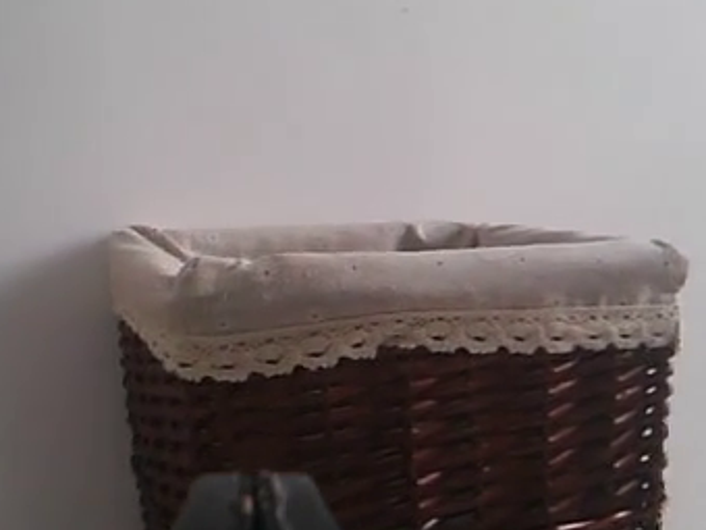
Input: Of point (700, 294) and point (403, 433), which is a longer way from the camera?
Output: point (700, 294)
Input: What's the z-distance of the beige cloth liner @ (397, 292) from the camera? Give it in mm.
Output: 536 mm
